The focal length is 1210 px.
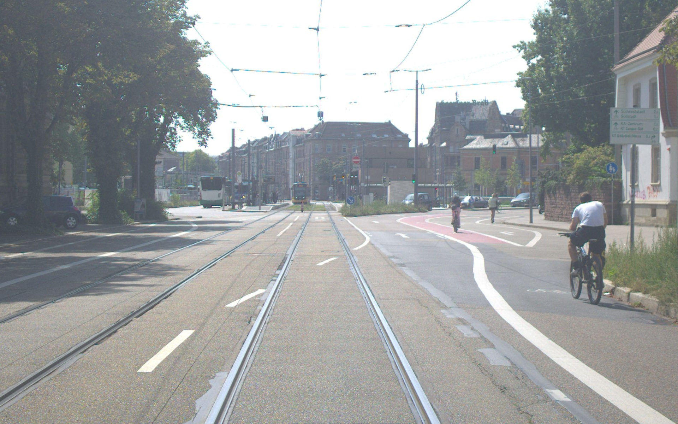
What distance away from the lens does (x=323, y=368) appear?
35.2 feet

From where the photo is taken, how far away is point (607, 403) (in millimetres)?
9016

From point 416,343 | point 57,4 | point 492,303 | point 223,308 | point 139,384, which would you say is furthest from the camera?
point 57,4

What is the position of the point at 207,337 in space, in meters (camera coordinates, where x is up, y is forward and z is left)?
(-1.35, 12.69, 1.36)

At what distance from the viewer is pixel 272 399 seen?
29.8ft

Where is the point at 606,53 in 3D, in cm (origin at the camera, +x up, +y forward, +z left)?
(927, 7338, -1634)

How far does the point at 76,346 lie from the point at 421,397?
13.4 ft

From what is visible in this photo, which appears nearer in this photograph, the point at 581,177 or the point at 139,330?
the point at 139,330

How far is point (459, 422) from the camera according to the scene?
26.9ft

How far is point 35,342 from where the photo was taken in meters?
12.4

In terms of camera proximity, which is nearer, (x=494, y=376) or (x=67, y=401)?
(x=67, y=401)

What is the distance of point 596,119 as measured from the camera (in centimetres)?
7402

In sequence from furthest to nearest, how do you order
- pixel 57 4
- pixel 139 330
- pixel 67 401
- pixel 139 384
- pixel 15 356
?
1. pixel 57 4
2. pixel 139 330
3. pixel 15 356
4. pixel 139 384
5. pixel 67 401

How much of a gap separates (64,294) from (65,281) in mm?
2497

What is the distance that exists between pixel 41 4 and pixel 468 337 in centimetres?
1814

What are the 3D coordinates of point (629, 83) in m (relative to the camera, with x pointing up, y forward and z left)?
(6.30, 61.66, -14.93)

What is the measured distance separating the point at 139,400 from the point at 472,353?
381cm

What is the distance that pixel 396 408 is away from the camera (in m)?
8.71

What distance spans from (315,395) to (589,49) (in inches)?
2609

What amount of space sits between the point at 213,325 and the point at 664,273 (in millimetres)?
7726

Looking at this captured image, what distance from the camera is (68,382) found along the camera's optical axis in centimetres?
983

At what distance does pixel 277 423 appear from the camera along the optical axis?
26.3 feet
